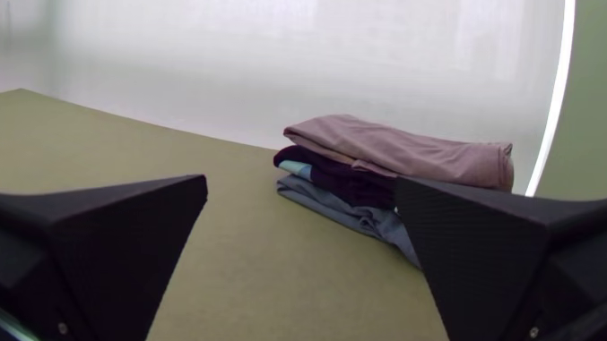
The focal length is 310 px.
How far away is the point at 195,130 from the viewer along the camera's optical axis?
639 mm

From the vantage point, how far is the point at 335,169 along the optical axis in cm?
39.4

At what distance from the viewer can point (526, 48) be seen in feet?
1.665

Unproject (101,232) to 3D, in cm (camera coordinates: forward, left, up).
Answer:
(5.5, 4.3, -1.6)

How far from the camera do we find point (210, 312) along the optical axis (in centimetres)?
22.3

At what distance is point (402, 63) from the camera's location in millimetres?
552

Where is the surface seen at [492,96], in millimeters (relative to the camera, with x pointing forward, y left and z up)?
(556, -407, 139)

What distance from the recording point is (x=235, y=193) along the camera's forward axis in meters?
0.407

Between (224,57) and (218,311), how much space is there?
0.499m

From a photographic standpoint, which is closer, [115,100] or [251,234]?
[251,234]

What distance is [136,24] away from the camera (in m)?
0.566

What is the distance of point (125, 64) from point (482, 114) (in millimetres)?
817

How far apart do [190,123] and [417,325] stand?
58.0 centimetres

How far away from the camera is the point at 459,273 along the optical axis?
0.071m

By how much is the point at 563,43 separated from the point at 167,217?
822 mm

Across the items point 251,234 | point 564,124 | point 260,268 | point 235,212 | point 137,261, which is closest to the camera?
point 137,261

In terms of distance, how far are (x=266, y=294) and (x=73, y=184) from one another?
28.8 centimetres

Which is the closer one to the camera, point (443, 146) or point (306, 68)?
point (443, 146)

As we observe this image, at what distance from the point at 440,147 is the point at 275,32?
0.381 metres

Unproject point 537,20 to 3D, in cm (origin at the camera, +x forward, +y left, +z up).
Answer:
(47.9, -53.2, 30.1)

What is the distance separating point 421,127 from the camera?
1.953 ft

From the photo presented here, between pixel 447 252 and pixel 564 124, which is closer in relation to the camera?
pixel 447 252

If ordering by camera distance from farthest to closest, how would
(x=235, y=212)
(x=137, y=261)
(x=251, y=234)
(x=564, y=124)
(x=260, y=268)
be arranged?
1. (x=564, y=124)
2. (x=235, y=212)
3. (x=251, y=234)
4. (x=260, y=268)
5. (x=137, y=261)
